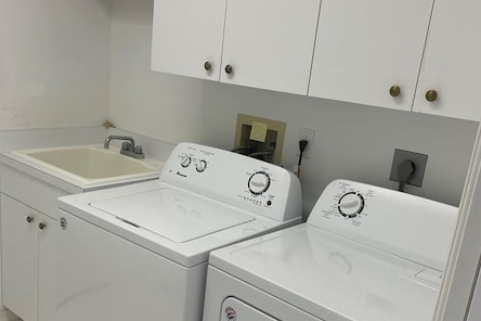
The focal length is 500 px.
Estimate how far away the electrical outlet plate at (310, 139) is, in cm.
194.6
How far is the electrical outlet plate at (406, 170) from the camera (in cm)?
168.0
